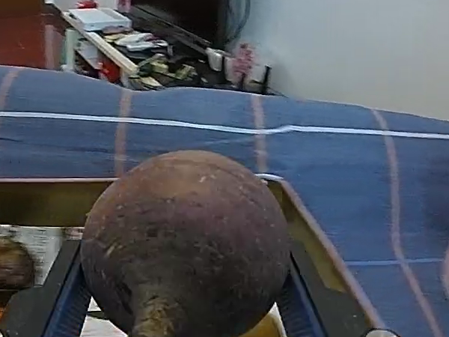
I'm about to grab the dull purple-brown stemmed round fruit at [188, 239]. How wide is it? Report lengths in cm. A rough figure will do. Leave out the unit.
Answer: 4
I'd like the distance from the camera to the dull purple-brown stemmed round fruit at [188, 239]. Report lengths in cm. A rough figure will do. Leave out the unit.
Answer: 9
